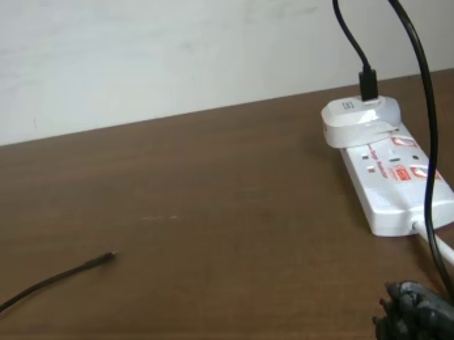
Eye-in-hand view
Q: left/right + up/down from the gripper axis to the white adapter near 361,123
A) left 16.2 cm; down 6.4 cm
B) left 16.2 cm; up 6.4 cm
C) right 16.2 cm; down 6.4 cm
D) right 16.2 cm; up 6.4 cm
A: C
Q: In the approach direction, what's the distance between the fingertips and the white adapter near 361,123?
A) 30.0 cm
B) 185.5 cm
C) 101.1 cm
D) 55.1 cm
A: A
